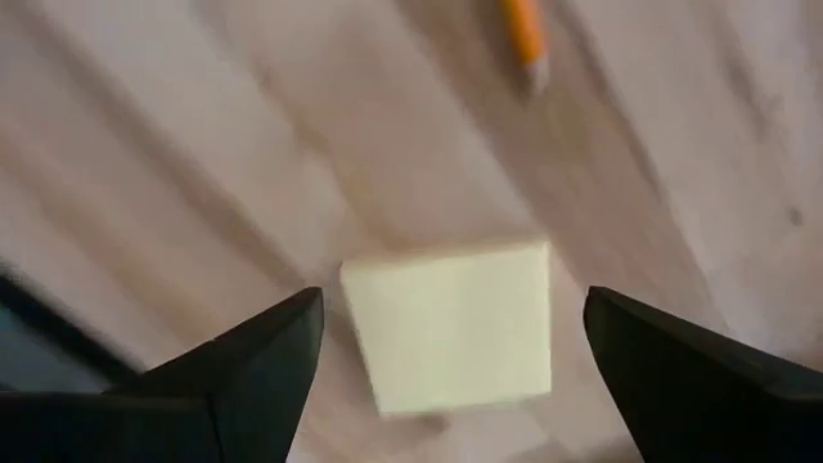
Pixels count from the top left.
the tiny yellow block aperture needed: 0.078m.
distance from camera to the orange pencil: 0.124m.
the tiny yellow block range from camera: 0.166m.
